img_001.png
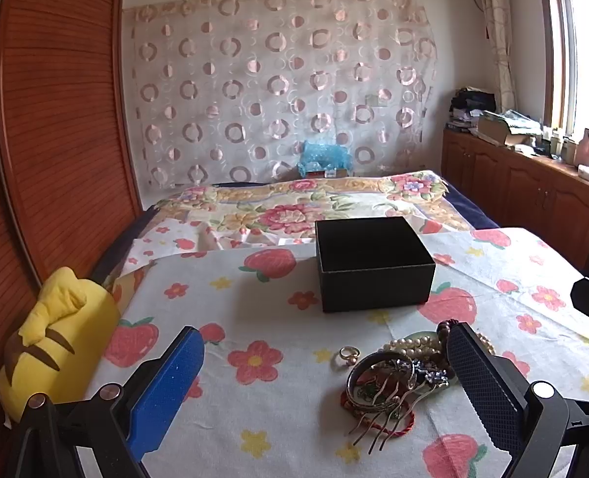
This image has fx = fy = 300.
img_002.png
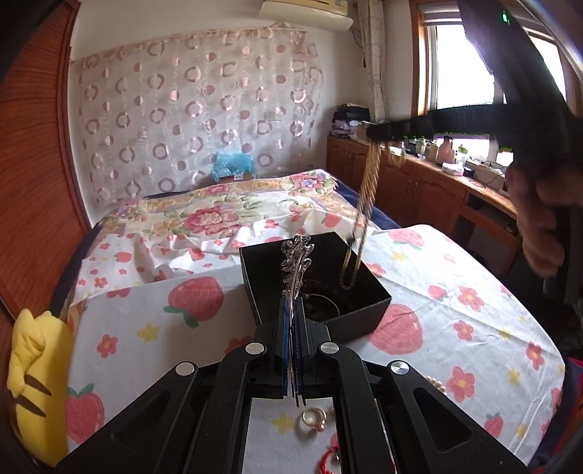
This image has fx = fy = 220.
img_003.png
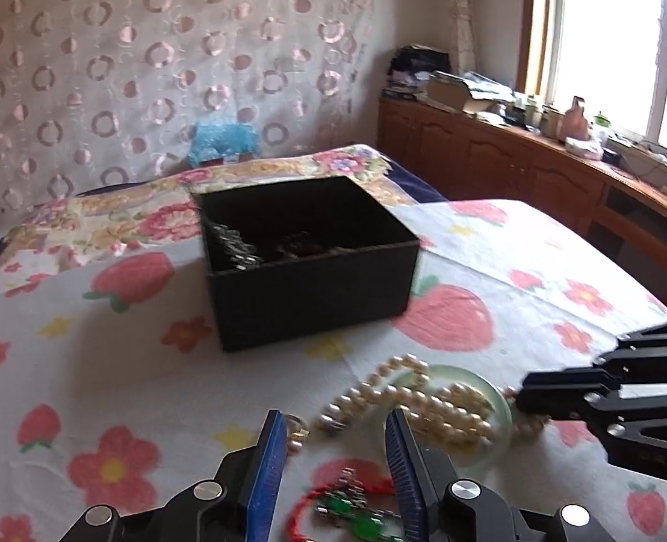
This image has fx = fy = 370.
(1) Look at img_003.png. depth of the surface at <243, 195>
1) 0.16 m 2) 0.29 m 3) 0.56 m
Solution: 2)
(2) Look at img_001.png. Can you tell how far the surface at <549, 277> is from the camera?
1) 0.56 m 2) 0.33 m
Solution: 2)
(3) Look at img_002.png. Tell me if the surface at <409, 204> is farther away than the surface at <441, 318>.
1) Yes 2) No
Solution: 1)
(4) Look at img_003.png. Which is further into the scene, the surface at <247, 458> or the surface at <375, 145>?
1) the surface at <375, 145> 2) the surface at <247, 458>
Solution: 1)
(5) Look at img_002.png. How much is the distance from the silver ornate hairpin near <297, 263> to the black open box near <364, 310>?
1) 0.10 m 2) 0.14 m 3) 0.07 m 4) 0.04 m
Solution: 1)
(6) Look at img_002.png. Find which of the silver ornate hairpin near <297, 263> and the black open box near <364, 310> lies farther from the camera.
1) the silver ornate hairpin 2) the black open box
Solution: 2)
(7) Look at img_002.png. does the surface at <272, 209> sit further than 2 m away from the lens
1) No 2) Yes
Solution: 1)
